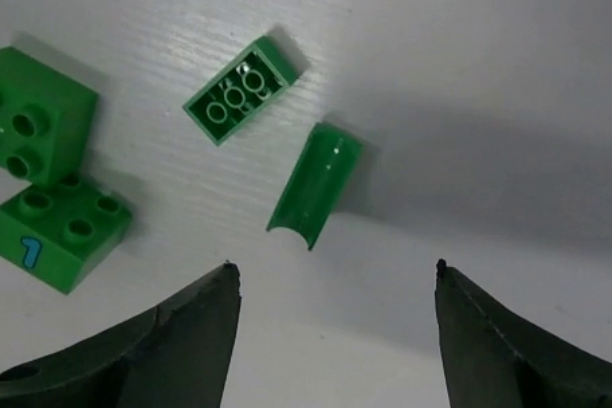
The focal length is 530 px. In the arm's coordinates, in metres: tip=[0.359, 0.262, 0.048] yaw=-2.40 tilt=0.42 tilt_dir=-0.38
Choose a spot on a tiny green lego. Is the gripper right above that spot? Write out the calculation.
Tiny green lego: at (26, 116)
Spot straight below the gripper: (358, 221)
Gap right in the picture ≈ -0.094 m
Gap up in the picture ≈ 0.040 m
Picture right, in the arm's axes = (cos(yaw), sin(yaw)) = (cos(-2.40), sin(-2.40)) = (-0.737, -0.675)
Picture up, in the arm's axes = (-sin(yaw), cos(yaw)) = (0.675, -0.737)
Move = gap right * picture right + gap up * picture up = -0.094 * (-0.737, -0.675) + 0.040 * (0.675, -0.737) = (0.096, 0.034) m
Target = tip + move = (0.359, 0.262) + (0.096, 0.034) = (0.455, 0.296) m
Length of the move = sqrt(0.096^2 + 0.034^2) = 0.102 m
Lined up (within 0.02 m)? 0.102 >= 0.02, so no
